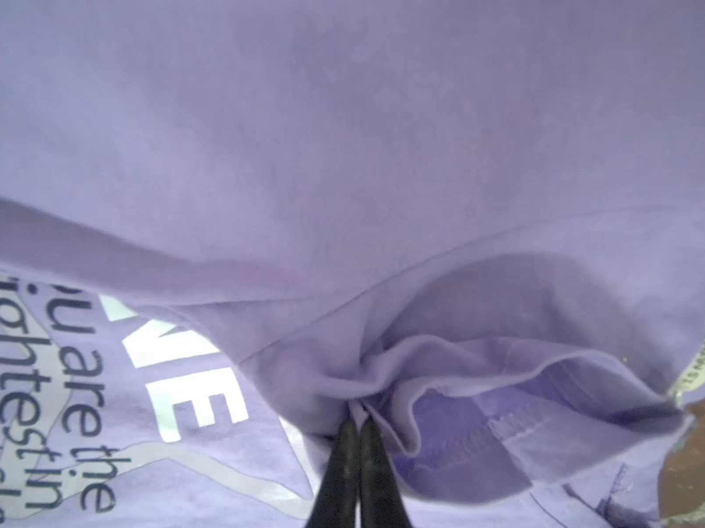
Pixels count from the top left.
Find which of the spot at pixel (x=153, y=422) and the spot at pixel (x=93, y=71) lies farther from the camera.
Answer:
The spot at pixel (x=153, y=422), I'd say.
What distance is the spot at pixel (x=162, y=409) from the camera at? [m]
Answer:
It's about 0.114 m away.
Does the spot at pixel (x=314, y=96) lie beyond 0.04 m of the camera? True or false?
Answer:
True
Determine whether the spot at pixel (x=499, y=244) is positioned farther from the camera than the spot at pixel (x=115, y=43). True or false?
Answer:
True
